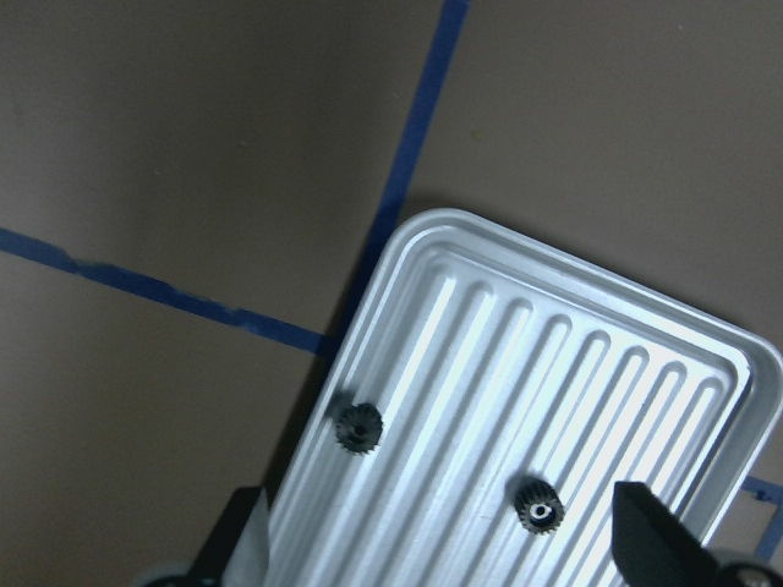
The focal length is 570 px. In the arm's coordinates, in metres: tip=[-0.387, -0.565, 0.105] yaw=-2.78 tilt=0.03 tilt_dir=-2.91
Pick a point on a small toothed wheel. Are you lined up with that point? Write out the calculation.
Small toothed wheel: at (360, 424)
Going straight down, the gripper lands at: (413, 389)
Gap right in the picture ≈ -0.025 m
Gap up in the picture ≈ -0.013 m
Picture right, in the arm's axes = (cos(yaw), sin(yaw)) = (cos(-2.78), sin(-2.78)) = (-0.935, -0.354)
Picture up, in the arm's axes = (-sin(yaw), cos(yaw)) = (0.354, -0.935)
Move = gap right · picture right + gap up · picture up = -0.025 · (-0.935, -0.354) + (-0.013) · (0.354, -0.935) = (0.019, 0.021) m
New position = tip + move = (-0.387, -0.565) + (0.019, 0.021) = (-0.368, -0.544) m
Length of the move = √(0.019² + 0.021²) = 0.028 m
Lined up (within 0.02 m)? 0.028 ≥ 0.02, so no
